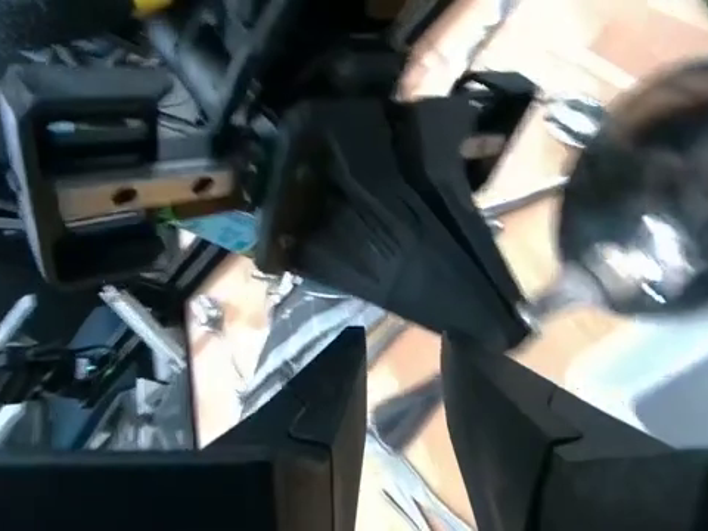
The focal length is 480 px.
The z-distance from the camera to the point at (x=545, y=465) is 0.061 meters.
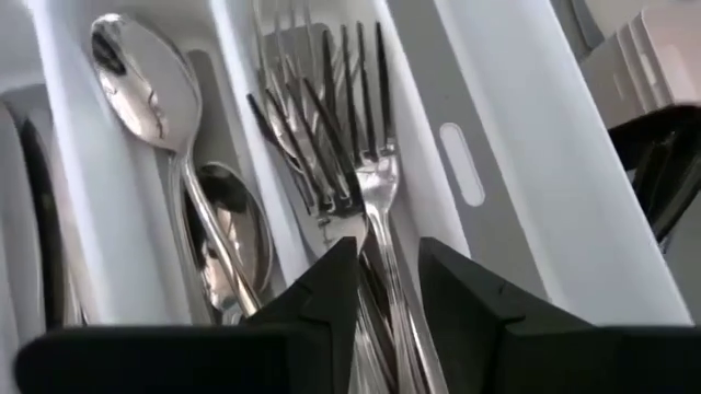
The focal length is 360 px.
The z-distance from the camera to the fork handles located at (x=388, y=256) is 0.141 meters.
